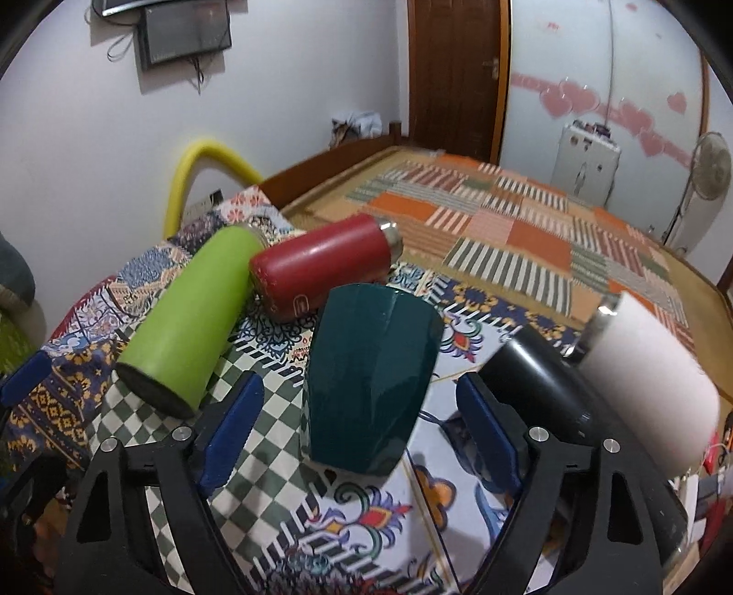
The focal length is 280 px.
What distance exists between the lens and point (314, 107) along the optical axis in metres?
1.418

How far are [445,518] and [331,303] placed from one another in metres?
0.137

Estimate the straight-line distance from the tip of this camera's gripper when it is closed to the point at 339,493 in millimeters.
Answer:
71

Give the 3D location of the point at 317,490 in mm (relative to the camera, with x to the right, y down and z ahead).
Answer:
(-23, 106, 134)

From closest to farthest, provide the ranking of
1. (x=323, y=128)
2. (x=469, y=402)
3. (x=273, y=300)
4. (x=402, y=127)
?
(x=469, y=402), (x=273, y=300), (x=323, y=128), (x=402, y=127)

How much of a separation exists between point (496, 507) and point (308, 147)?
6.004ft

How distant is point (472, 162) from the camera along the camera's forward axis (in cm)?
104.6

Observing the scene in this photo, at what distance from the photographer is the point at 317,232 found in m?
0.220

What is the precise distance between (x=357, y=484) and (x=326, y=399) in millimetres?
63

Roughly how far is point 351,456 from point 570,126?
1763mm

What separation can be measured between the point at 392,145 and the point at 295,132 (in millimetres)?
621

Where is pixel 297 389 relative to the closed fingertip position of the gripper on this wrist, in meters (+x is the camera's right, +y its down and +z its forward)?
(-0.043, 0.022, 0.056)

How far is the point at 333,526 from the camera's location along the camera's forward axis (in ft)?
0.389

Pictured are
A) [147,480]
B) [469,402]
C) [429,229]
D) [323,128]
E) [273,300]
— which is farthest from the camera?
[323,128]

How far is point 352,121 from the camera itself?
154.9 centimetres

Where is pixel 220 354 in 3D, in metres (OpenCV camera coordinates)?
(-0.101, 0.037, 0.187)

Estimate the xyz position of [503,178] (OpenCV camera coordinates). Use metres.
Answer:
(0.566, -0.489, 0.925)

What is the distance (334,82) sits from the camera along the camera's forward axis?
1439 millimetres

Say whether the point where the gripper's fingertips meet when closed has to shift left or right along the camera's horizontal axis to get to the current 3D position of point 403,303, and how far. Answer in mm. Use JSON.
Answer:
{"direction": "right", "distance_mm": 20}

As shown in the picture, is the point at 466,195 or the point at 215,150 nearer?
the point at 466,195

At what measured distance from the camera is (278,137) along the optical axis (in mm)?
1309

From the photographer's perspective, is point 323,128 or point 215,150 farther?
point 323,128

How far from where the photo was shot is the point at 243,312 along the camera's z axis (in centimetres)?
24.1

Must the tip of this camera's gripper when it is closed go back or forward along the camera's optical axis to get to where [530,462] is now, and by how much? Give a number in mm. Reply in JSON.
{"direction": "back", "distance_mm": 70}

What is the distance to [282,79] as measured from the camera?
3.675 ft

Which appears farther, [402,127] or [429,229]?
[402,127]

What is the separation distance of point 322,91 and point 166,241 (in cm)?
152.1
